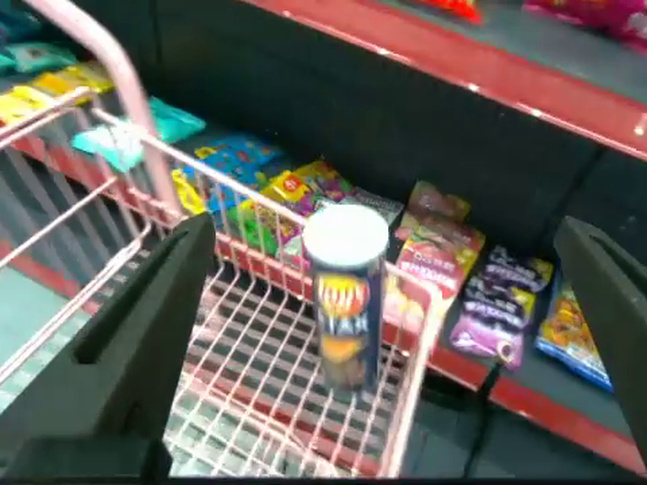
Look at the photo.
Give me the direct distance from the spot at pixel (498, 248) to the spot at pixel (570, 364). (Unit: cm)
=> It's about 23.9 centimeters.
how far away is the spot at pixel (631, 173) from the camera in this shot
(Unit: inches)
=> Close to 25.5 inches.
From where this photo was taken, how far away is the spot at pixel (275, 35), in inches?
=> Looks like 31.1 inches.
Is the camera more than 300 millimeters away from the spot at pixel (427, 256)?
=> yes
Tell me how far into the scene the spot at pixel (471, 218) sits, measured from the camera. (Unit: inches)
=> 32.2 inches.
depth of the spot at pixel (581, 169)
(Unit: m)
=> It's about 0.679 meters away.
